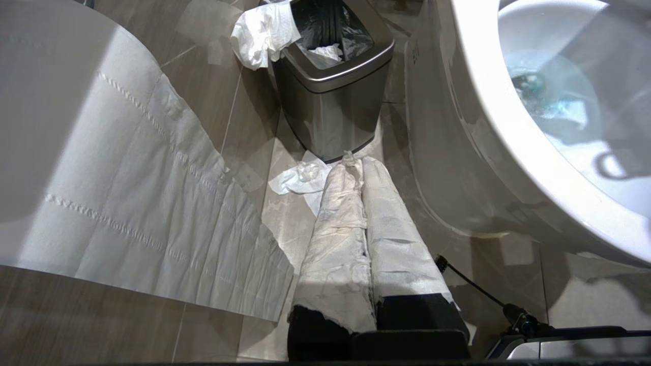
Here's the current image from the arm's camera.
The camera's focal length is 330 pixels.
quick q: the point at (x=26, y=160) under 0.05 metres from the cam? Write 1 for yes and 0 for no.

0

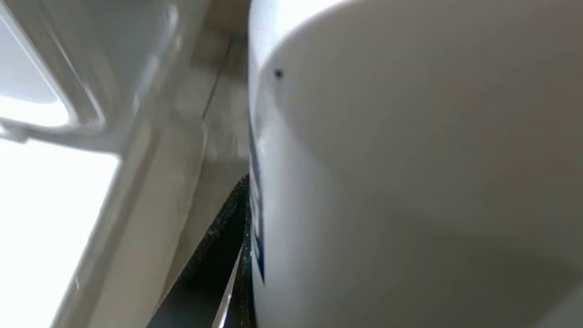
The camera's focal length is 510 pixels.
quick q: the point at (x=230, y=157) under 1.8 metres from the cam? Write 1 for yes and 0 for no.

1

